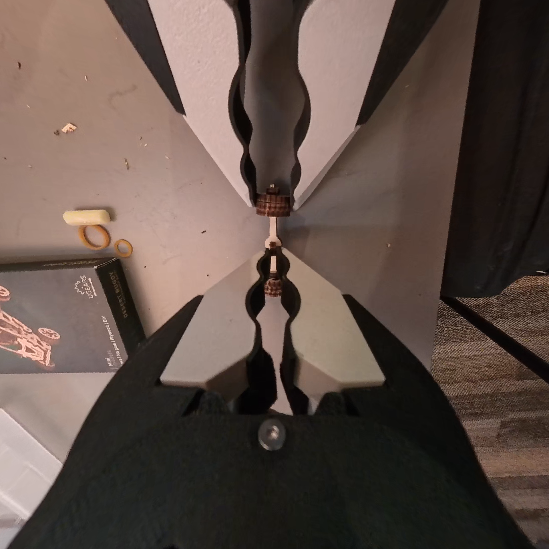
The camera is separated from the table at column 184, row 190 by 6.1 in.
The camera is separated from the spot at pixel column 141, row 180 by 6.1 in.
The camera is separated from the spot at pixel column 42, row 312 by 6.6 in.
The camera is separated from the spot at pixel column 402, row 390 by 2.4 in.
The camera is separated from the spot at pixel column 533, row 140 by 5.6 in.
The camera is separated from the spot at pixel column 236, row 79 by 3.2 in.
